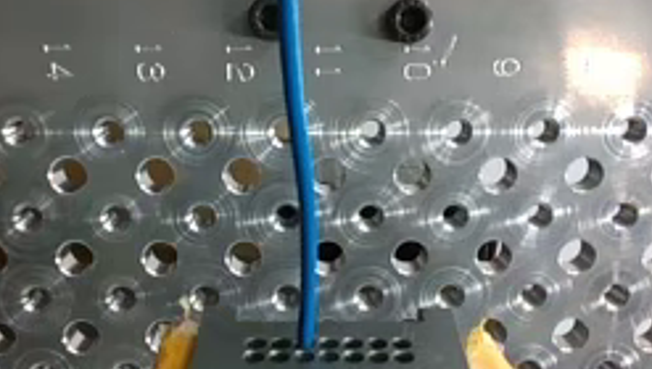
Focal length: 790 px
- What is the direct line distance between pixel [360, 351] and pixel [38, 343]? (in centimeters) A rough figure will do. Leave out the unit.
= 11
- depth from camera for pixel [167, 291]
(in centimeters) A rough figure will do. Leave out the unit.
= 19
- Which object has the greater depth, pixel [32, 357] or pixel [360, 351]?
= pixel [32, 357]
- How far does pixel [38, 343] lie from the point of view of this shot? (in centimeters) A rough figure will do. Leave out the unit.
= 19
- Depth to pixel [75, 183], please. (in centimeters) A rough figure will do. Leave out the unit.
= 18
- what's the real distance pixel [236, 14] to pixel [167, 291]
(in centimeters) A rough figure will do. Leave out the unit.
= 7
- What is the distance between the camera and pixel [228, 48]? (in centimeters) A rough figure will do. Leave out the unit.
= 18
